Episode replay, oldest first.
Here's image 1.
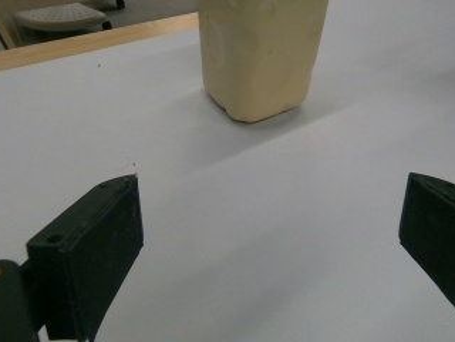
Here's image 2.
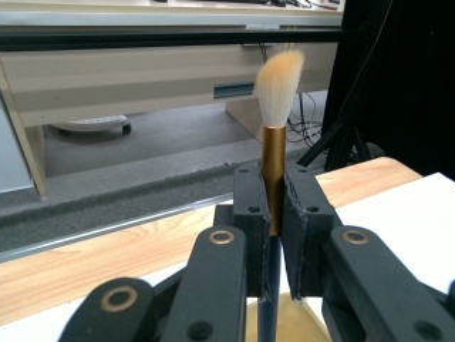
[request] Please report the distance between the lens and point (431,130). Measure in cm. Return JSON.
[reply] {"value_cm": 126.7}
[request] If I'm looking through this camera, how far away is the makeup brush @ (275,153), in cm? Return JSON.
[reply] {"value_cm": 10.4}
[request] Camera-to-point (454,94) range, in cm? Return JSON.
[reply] {"value_cm": 115.3}
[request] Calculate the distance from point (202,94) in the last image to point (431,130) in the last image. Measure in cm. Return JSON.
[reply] {"value_cm": 100.2}
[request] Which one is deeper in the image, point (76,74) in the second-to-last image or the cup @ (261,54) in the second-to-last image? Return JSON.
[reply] {"value": "point (76,74) in the second-to-last image"}
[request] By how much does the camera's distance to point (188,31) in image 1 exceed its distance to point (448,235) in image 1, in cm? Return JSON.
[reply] {"value_cm": 33.0}
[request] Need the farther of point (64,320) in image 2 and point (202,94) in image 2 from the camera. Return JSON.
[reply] {"value": "point (202,94) in image 2"}
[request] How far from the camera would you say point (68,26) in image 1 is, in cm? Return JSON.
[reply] {"value_cm": 157.0}
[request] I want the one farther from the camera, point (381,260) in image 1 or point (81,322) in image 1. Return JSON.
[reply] {"value": "point (381,260) in image 1"}
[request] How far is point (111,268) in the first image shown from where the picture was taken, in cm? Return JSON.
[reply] {"value_cm": 8.1}
